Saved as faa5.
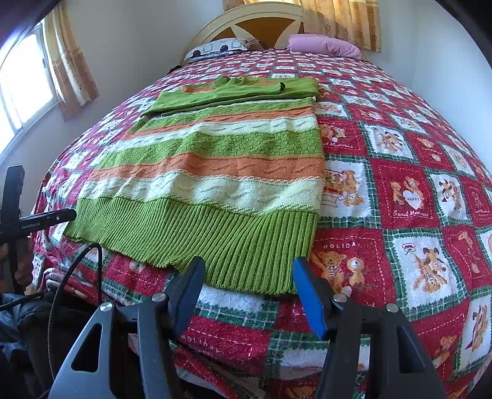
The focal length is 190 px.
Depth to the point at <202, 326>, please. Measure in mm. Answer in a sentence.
The point at <202, 326> sits about 119 mm away.
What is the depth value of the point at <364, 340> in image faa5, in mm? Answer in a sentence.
It's about 93 mm away.
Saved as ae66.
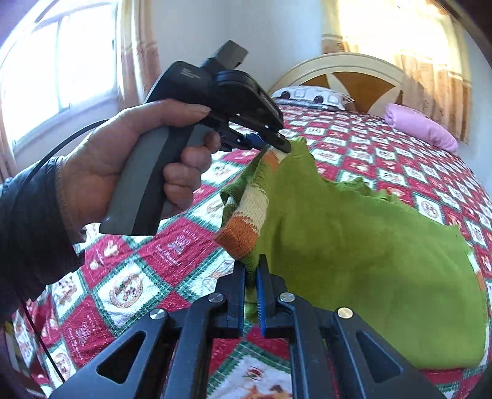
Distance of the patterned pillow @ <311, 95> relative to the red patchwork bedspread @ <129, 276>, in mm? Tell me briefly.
Around 1467 mm, point to point.
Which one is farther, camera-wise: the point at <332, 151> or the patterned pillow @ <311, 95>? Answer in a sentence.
The patterned pillow @ <311, 95> is deeper.
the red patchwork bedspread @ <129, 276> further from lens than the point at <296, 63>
no
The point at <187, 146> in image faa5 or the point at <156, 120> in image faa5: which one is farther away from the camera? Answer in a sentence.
The point at <156, 120> in image faa5, it's more distant.
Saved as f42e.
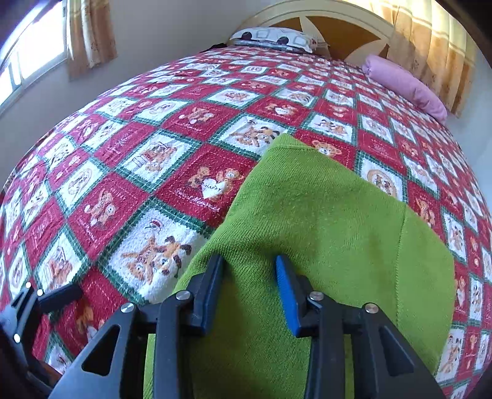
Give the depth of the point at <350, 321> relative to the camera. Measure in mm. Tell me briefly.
Roughly 62 mm from the viewpoint.
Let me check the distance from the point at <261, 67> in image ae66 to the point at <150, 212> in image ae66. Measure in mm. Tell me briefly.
2045 mm or so.
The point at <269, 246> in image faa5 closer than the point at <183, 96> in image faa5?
yes
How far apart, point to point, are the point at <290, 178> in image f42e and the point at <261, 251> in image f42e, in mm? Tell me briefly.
Around 69 mm, point to point.
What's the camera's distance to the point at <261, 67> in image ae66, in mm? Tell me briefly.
Close to 1518 mm.
